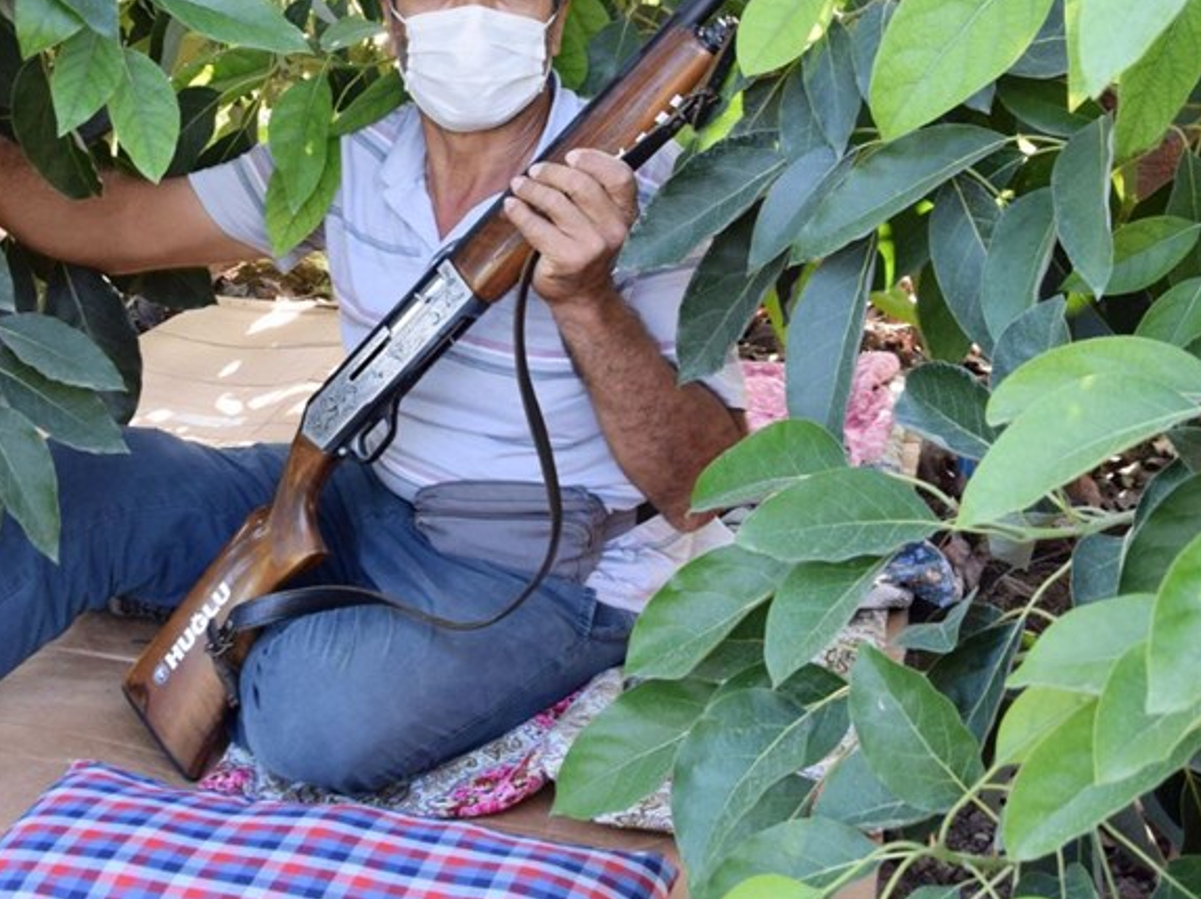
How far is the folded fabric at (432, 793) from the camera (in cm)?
204.3
